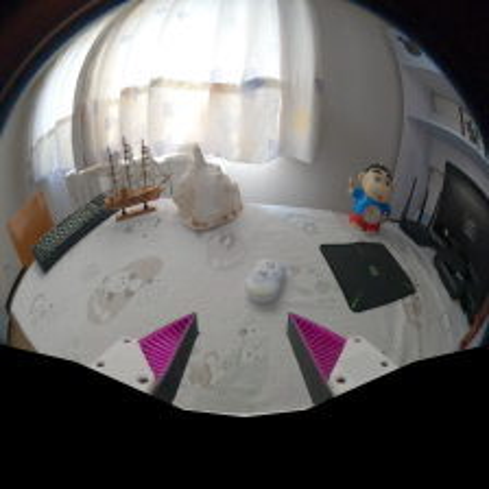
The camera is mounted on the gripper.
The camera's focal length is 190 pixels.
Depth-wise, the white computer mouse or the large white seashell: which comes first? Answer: The white computer mouse.
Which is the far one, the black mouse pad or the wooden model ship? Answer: The wooden model ship.
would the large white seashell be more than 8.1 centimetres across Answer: Yes.
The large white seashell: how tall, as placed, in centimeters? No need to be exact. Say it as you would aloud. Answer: Fourteen centimetres.
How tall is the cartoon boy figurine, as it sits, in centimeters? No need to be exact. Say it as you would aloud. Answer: Twenty-one centimetres.
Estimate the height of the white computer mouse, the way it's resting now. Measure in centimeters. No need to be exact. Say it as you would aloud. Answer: Three centimetres.
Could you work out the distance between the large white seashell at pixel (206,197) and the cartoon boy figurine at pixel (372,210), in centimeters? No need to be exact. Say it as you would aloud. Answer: Forty-nine centimetres.
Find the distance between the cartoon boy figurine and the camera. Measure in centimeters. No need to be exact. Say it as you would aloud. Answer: Forty-nine centimetres.
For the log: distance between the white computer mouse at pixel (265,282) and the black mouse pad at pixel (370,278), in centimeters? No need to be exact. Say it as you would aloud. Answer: Twenty-six centimetres.
